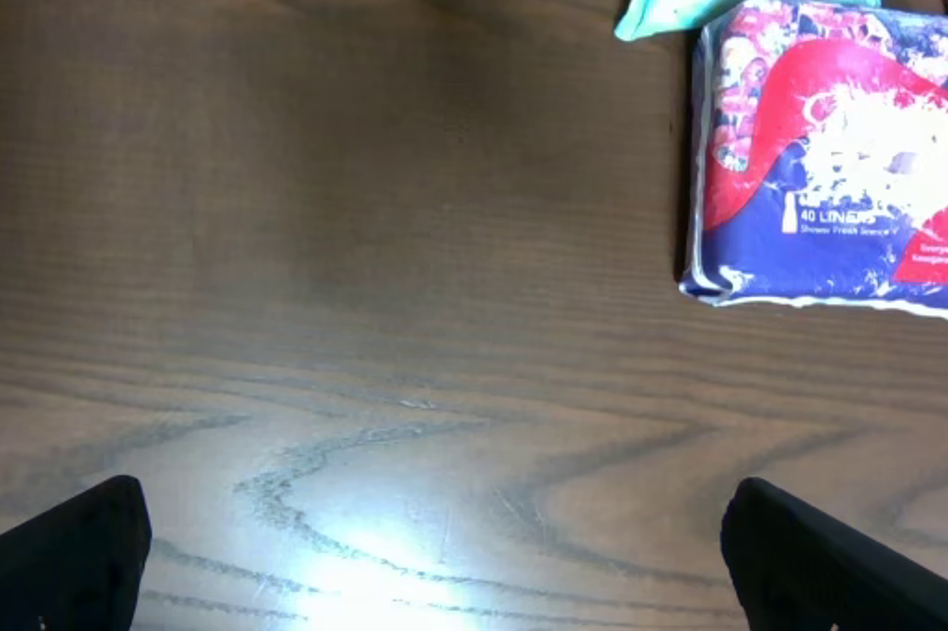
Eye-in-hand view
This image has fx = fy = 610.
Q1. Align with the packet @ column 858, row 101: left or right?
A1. Compared with the jaws, the packet @ column 858, row 101 is off to the right.

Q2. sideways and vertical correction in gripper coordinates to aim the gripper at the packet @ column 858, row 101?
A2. The alignment correction needed for the packet @ column 858, row 101 in gripper coordinates is 17 cm to the right and 4 cm up.

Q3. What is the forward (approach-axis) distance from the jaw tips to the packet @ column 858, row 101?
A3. Measured along the approach axis, the fingertips are short of the packet @ column 858, row 101 by 18 cm.

